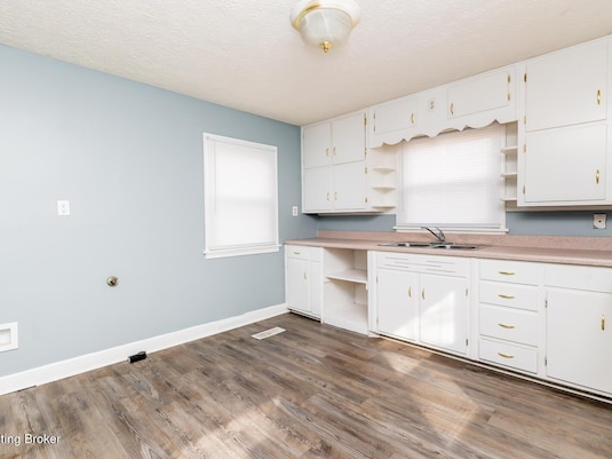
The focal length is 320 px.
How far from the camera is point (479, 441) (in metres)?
1.68

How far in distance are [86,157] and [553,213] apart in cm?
383

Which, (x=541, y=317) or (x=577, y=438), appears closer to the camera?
(x=577, y=438)

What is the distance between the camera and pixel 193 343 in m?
3.08

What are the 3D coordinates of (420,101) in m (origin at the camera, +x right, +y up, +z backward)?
(1.11, 1.24, -3.07)

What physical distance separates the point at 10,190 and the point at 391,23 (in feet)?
9.33

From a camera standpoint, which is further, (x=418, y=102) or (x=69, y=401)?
(x=418, y=102)

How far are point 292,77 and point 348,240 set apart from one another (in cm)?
199

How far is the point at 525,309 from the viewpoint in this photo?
227 centimetres

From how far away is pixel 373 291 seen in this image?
3.18 metres

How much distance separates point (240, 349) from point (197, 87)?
246 cm

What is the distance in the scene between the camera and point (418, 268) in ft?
9.31

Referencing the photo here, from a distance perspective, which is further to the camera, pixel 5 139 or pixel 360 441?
pixel 5 139

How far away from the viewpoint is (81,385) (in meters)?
2.35

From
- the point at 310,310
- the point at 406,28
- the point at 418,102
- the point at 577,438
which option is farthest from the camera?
the point at 310,310

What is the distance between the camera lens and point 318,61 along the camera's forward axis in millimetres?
2462

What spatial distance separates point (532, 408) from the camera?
1957 millimetres

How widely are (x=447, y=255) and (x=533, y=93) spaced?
141 cm

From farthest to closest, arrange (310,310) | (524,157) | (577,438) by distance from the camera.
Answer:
(310,310) → (524,157) → (577,438)

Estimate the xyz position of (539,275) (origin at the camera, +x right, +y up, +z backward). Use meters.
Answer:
(1.63, -0.32, -2.21)

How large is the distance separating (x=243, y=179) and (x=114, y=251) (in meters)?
1.50

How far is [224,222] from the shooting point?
3489 millimetres

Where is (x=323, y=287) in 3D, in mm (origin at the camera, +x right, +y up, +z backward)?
(196, -664, -3614)
